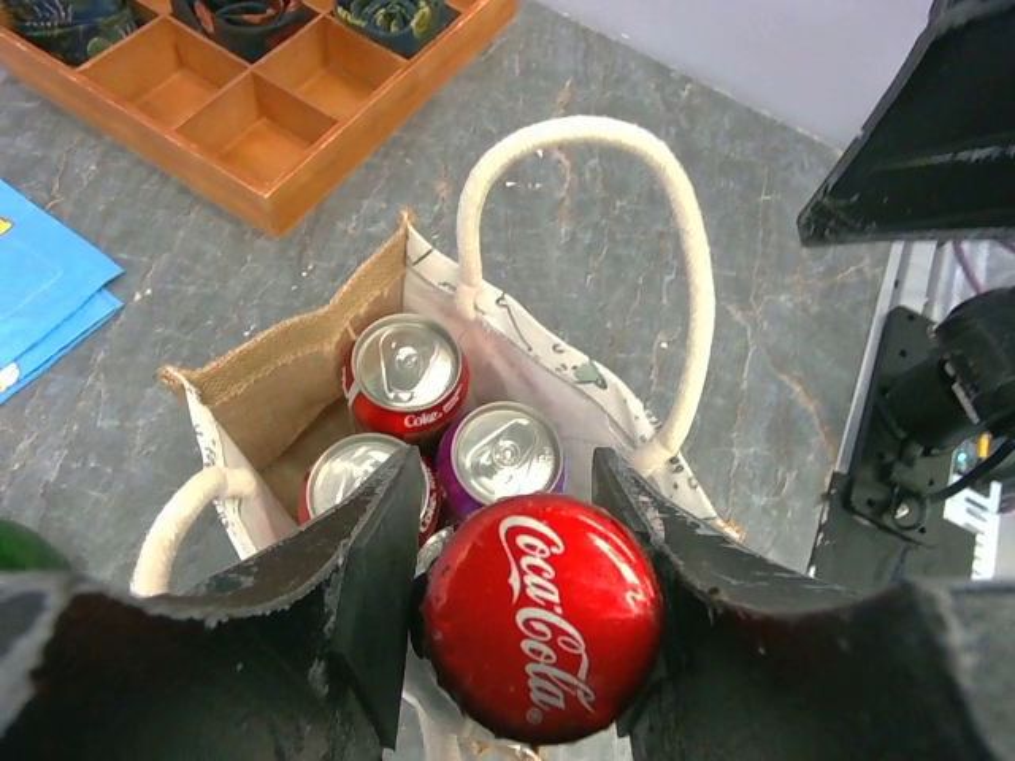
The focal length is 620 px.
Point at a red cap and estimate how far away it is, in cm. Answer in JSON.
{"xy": [544, 598], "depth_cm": 8.3}
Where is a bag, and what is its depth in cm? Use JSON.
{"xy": [265, 405], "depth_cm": 29.9}
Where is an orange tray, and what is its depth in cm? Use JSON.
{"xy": [262, 135], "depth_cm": 48.9}
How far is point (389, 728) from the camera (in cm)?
10.3
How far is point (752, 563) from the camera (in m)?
0.081
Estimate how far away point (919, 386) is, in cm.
44.1
